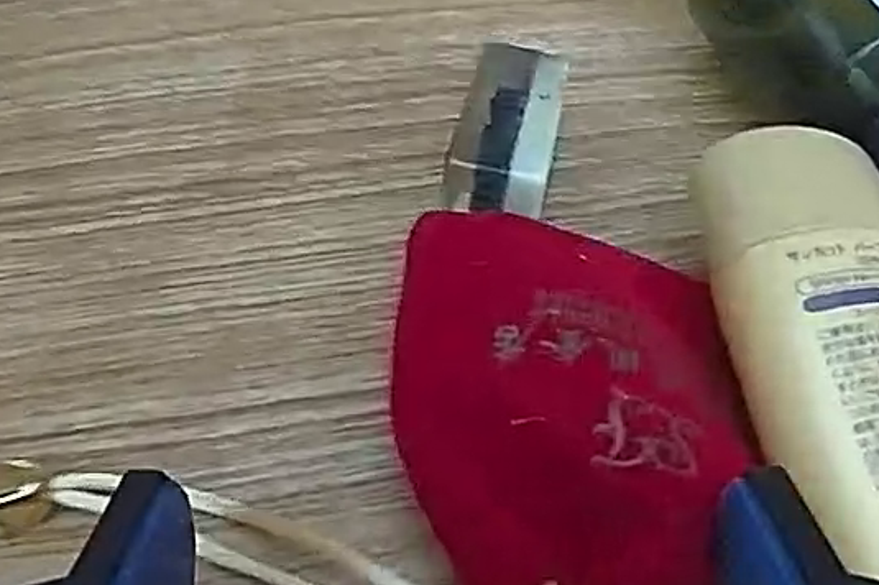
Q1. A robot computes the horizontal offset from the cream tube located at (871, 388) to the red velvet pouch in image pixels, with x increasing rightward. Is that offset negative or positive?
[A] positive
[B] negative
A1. B

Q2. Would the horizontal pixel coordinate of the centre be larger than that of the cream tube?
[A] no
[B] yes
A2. A

